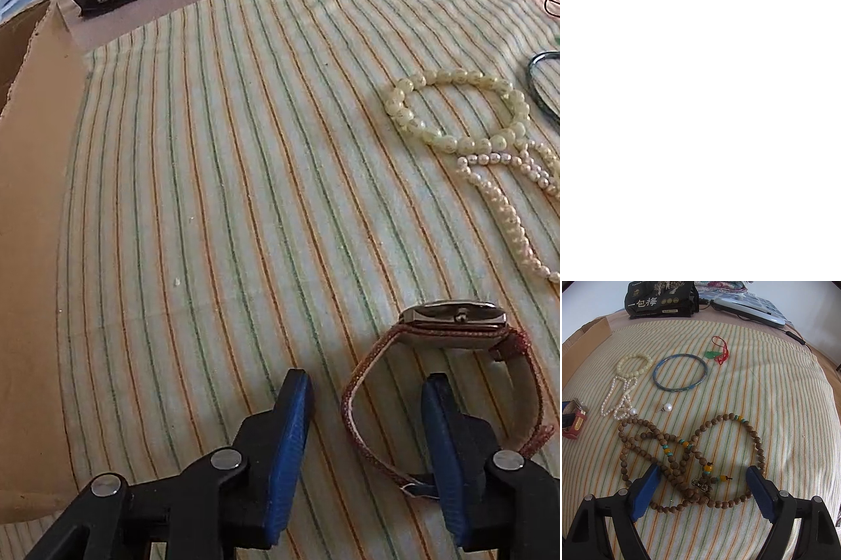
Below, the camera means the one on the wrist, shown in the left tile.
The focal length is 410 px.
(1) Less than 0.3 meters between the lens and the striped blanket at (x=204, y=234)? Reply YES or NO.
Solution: YES
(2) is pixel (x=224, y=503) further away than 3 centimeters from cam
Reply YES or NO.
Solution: YES
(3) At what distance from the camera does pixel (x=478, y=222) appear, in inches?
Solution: 5.2 inches
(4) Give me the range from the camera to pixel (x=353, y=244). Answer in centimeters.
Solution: 13.7 centimeters
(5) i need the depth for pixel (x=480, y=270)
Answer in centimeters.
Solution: 12.6 centimeters
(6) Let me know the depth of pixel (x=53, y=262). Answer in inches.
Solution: 6.0 inches
